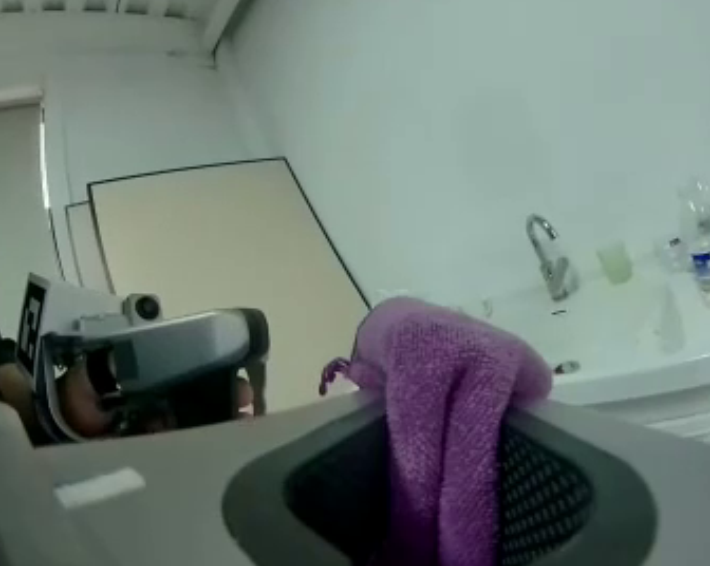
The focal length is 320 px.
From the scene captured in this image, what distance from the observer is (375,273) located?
136.7 centimetres

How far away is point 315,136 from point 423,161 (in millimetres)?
581

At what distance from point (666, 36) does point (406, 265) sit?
111.6cm

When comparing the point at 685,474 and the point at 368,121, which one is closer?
the point at 685,474

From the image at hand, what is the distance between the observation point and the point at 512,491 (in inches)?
3.03

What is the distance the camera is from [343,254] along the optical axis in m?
1.466

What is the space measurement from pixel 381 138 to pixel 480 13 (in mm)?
553

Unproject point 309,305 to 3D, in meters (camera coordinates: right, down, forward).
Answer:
(-0.181, 0.088, 1.327)

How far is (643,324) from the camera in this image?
1.840ft

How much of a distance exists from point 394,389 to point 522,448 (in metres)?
0.039

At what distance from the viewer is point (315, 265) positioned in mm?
1413

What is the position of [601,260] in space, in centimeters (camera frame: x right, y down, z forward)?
(62.8, -4.0, 66.4)

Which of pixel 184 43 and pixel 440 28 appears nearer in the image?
pixel 440 28

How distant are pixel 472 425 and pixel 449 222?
1.011 m

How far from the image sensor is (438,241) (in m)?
1.082

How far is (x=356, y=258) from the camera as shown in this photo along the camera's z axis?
4.651 ft

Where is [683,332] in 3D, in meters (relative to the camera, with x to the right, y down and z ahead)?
(0.528, 0.110, 0.354)

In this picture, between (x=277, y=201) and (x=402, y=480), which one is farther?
(x=277, y=201)

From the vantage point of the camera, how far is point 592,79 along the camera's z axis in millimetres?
555

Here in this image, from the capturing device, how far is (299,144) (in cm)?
145.5

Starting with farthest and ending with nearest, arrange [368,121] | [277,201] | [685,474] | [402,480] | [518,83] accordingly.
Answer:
[277,201]
[368,121]
[518,83]
[402,480]
[685,474]

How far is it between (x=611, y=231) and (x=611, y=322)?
0.821 feet

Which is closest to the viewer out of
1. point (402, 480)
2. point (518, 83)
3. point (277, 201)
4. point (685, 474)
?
point (685, 474)
